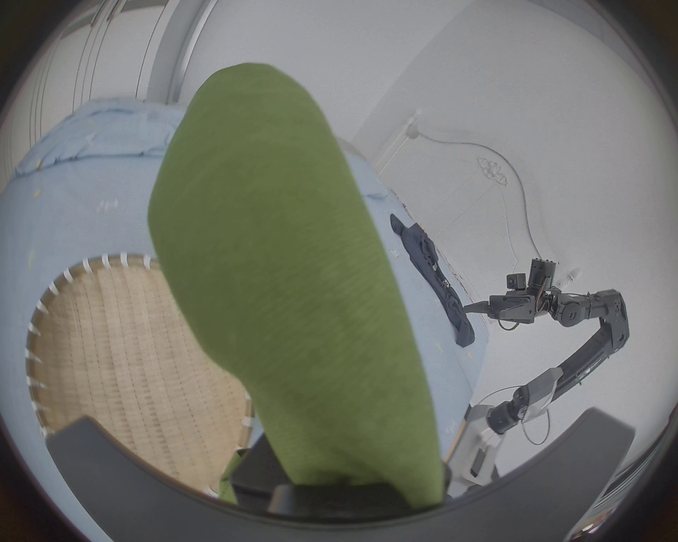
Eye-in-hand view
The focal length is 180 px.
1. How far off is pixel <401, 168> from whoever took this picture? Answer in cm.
117.9 cm.
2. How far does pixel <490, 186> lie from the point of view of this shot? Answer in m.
0.774 m.
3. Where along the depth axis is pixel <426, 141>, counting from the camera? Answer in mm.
1001 mm.
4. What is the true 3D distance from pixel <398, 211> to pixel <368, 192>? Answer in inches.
10.7 in.
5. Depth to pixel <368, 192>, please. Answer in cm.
85.2 cm.
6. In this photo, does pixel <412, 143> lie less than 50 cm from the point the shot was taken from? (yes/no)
No.
